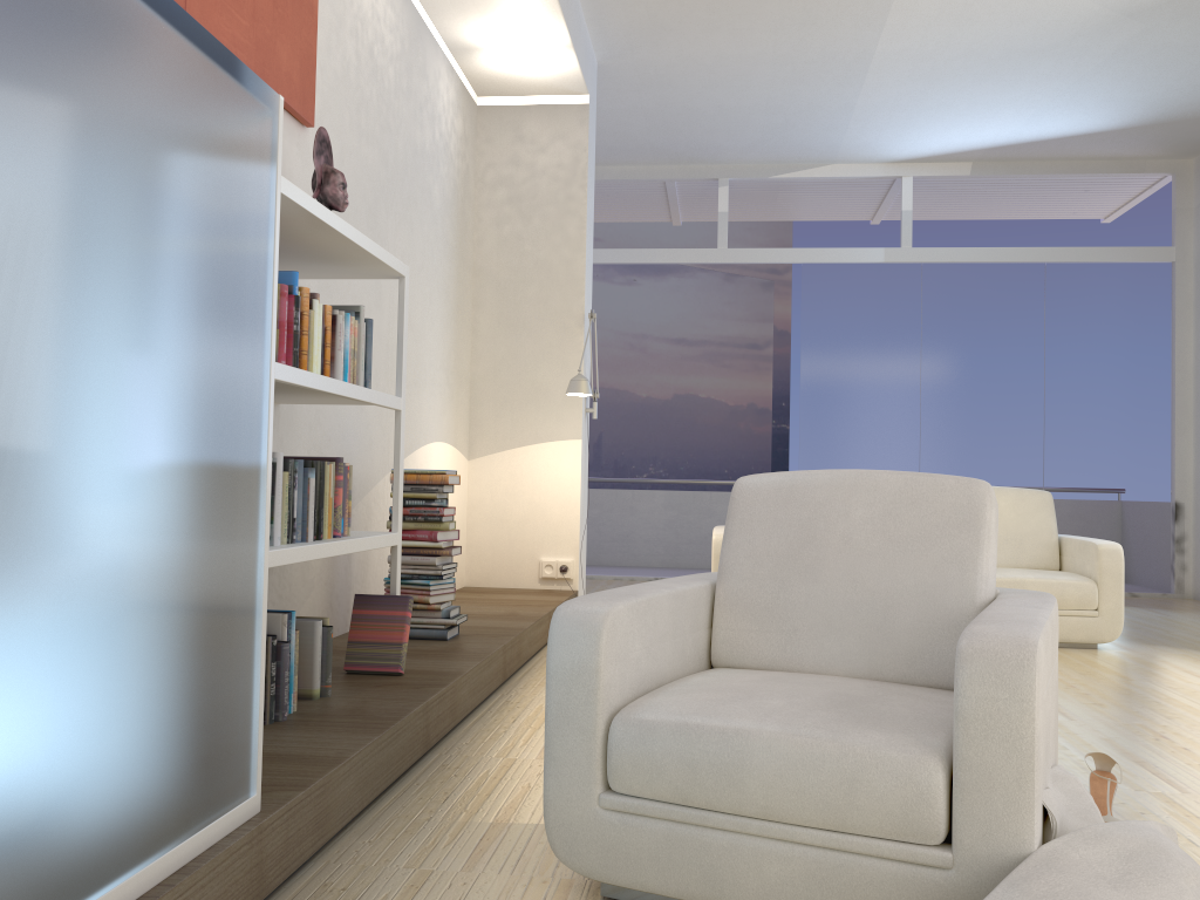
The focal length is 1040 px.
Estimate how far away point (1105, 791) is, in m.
2.532
